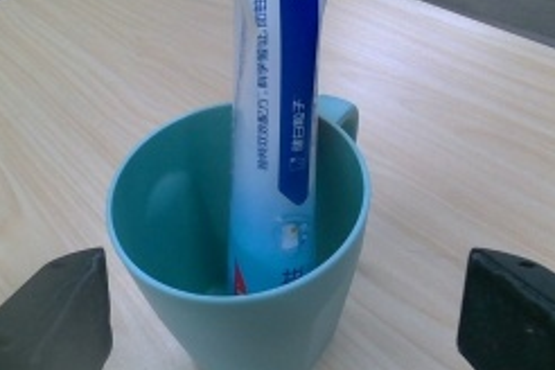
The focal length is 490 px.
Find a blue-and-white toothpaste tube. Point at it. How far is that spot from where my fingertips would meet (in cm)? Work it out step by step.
Where the fingertips would meet: pixel (281, 273), depth ≈ 11.2 cm
Blue-and-white toothpaste tube: pixel (280, 1), depth ≈ 12.8 cm
Forward = object depth − fingertip depth = 12.8 − 11.2 = 1.6 cm
Right of the fingertips ≈ 0.1 cm
Down from the fingertips ≈ -7.0 cm
Distance = √(forward² + right² + down²) = √(1.6² + 0.1² + (-7.0)²) = 7.2 cm
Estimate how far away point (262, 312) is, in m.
0.141
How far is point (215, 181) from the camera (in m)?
0.210
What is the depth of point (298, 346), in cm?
17.5
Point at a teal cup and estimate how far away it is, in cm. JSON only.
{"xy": [256, 337], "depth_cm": 15.6}
